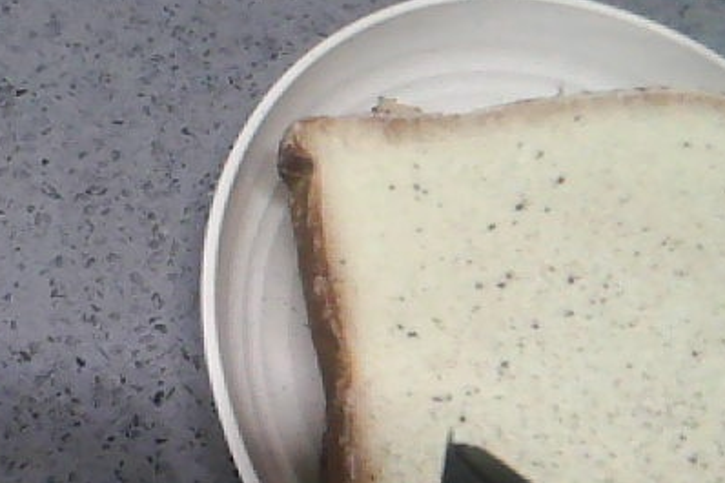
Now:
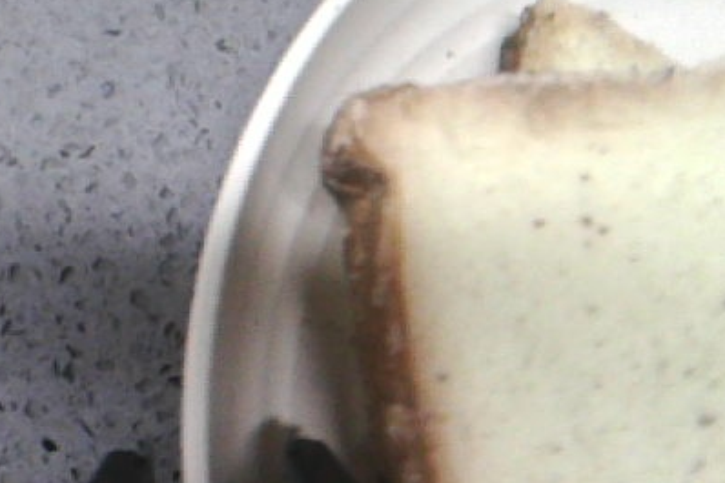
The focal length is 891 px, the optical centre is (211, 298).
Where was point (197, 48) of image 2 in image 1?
[170, 132]
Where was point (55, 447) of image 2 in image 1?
[85, 363]
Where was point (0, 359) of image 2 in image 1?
[51, 311]
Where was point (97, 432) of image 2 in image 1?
[111, 356]
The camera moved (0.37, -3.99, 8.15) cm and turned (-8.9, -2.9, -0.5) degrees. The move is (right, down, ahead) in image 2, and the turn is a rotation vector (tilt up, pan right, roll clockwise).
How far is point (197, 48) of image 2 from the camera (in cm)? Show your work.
Match in image 1: (170, 132)
Lens distortion: small
With the camera's turn undone = (170, 132) rotated by (8.9, 2.9, 0.5) degrees = (217, -17)
Parallax in y = -17 - 48 = -65 px
Pixels from centre = -17 - 298 = -315 px
Depth = (focal length * move down - pixels from centre * move ahead) / parallax = (891 * (-3.99) - (-315) * 8.15) / (-65) = (-3555.09 - (-2567.25)) / (-65) = -987.84 / (-65) = 15.2 cm
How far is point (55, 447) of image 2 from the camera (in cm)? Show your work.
Match in image 1: (85, 363)
Lens distortion: small
With the camera's turn undone = (85, 363) rotated by (8.9, 2.9, 0.5) degrees = (131, 223)
Parallax in y = 223 - 447 = -224 px
Pixels from centre = 223 - 298 = -75 px
Depth = (focal length * move down - pixels from centre * move ahead) / parallax = (891 * (-3.99) - (-75) * 8.15) / (-224) = (-3555.09 - (-611.25)) / (-224) = -2943.84 / (-224) = 13.1 cm
